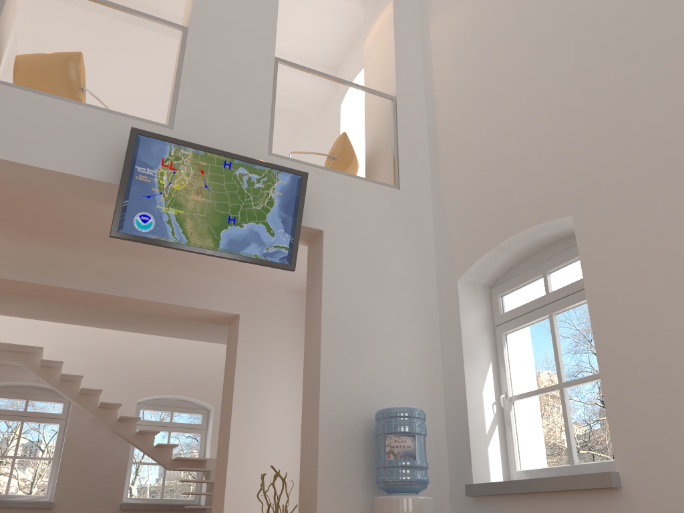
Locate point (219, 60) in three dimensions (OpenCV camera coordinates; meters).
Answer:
(-1.08, -1.72, 5.21)

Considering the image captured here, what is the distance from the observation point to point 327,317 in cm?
472

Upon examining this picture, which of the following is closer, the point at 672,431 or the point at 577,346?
the point at 672,431

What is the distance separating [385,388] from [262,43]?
3319mm

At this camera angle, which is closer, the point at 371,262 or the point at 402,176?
the point at 371,262

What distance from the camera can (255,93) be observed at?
5.25 metres

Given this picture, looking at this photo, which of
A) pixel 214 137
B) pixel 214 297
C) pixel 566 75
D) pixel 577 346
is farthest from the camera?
pixel 214 297

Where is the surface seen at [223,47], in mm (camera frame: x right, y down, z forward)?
(-1058, -1869, 5287)

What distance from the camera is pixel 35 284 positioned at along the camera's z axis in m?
6.20

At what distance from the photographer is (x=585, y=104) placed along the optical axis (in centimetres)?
406

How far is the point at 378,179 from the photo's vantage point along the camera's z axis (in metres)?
5.53

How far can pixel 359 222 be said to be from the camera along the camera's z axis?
5.21 metres

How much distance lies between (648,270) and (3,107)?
14.4 feet

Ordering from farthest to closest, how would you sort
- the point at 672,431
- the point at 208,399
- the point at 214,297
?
1. the point at 208,399
2. the point at 214,297
3. the point at 672,431

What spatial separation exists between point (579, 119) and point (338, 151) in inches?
84.7

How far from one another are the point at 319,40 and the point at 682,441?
704 centimetres

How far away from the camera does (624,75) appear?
149 inches

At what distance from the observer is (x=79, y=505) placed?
354 inches

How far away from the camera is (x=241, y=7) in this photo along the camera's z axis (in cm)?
556

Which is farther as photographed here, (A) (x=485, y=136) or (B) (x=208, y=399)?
(B) (x=208, y=399)

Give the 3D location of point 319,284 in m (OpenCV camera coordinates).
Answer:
(-0.18, 0.23, 4.87)

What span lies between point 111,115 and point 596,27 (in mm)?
3599

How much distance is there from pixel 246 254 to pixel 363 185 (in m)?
1.41
